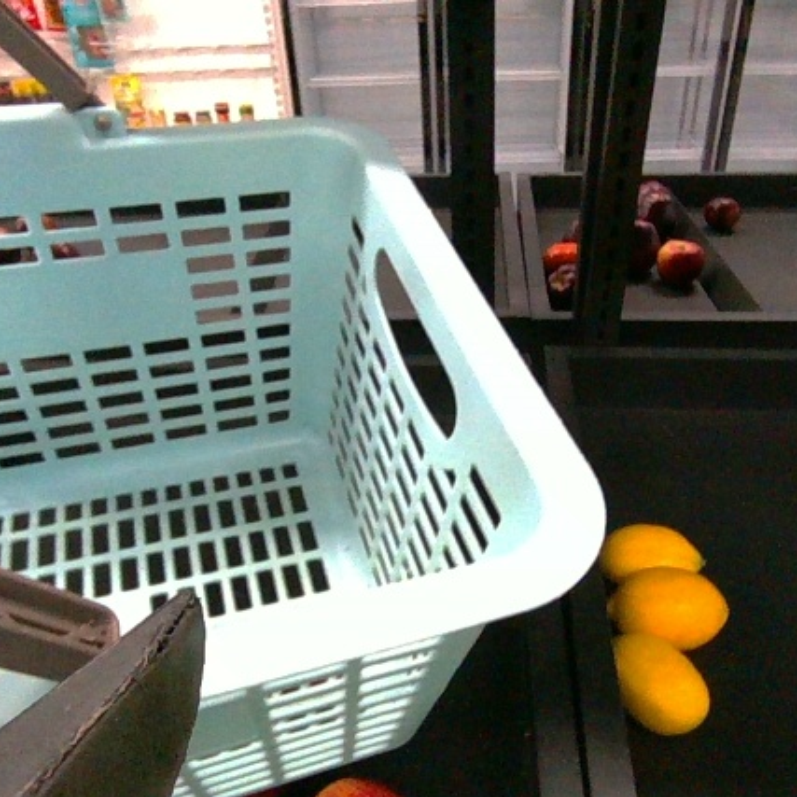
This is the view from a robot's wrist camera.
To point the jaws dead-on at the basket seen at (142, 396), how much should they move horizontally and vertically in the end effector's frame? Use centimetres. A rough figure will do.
18 centimeters to the left, 11 centimeters down
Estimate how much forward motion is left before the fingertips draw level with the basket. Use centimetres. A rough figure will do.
30 centimeters
